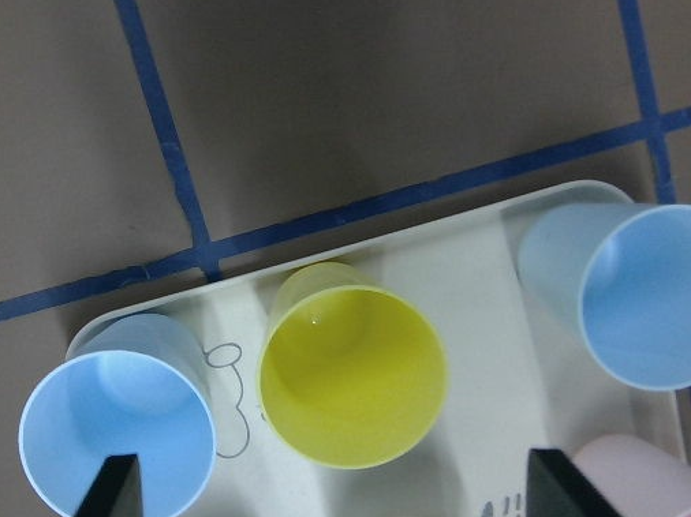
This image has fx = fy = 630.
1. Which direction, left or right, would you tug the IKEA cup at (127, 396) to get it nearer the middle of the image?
right
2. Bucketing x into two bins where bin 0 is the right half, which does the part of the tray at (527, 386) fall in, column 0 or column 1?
column 0
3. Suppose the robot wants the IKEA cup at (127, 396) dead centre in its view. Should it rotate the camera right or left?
left
